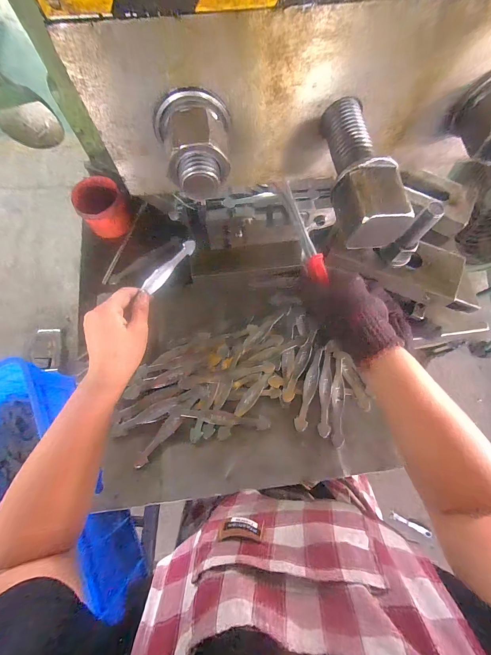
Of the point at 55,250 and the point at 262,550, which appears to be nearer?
the point at 262,550

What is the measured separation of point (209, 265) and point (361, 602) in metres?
0.44

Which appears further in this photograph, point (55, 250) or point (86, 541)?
point (55, 250)

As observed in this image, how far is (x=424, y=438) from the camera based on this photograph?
30.1 cm

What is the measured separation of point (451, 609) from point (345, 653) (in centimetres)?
8.6

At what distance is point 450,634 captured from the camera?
0.589 feet

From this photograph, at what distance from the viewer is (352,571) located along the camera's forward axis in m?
0.21

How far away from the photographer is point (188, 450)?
0.41m

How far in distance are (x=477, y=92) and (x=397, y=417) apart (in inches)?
11.21

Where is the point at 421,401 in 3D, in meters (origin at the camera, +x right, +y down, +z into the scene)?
(0.187, 0.078, 0.296)

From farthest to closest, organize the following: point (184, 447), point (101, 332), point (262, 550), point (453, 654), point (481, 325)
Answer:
point (481, 325) → point (184, 447) → point (101, 332) → point (262, 550) → point (453, 654)

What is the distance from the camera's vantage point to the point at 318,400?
428mm

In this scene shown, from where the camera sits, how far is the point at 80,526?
316mm

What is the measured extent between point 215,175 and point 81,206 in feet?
1.32

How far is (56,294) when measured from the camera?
1.45 m

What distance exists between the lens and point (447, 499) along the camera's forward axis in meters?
0.29

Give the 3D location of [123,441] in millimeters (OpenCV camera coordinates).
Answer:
(-178, 167, 410)

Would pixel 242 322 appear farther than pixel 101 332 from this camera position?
Yes

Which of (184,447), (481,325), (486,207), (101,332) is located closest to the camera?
(101,332)

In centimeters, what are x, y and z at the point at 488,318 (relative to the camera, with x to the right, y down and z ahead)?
(105.3, -3.9, 121.2)

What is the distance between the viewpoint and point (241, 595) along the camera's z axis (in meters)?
0.20

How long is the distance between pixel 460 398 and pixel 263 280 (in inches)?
55.01

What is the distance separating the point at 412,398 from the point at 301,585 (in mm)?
202
